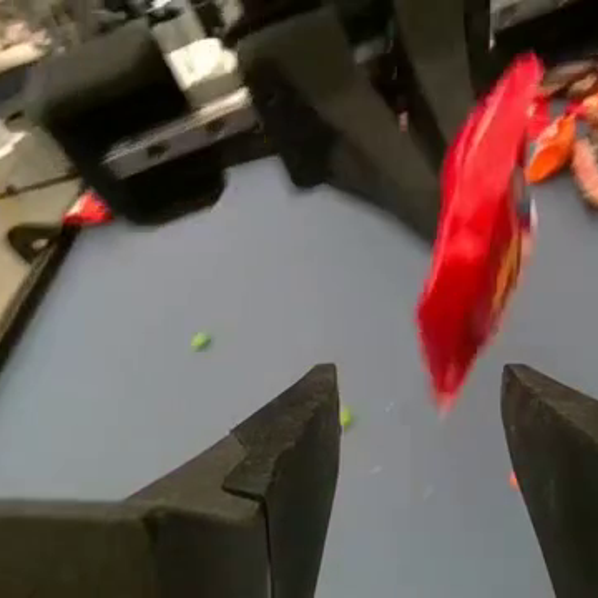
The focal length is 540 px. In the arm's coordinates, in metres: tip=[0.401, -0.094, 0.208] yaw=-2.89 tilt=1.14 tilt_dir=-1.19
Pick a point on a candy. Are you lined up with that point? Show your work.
Candy: pixel (479, 233)
Where the gripper would land if it went straight down: (424, 397)
Gap right in the picture ≈ 0.016 m
Gap up in the picture ≈ 0.015 m
Picture right, in the arm's axes = (cos(yaw), sin(yaw)) = (cos(-2.89), sin(-2.89)) = (-0.969, -0.249)
Picture up, in the arm's axes = (-sin(yaw), cos(yaw)) = (0.249, -0.969)
Move = gap right × picture right + gap up × picture up = 0.016 × (-0.969, -0.249) + 0.015 × (0.249, -0.969) = (-0.012, -0.019) m
New position = tip + move = (0.401, -0.094) + (-0.012, -0.019) = (0.389, -0.113) m
Distance to move = √((-0.012)² + (-0.019)²) = 0.022 m
Lined up (within 0.02 m)? 0.022 ≥ 0.02, so no
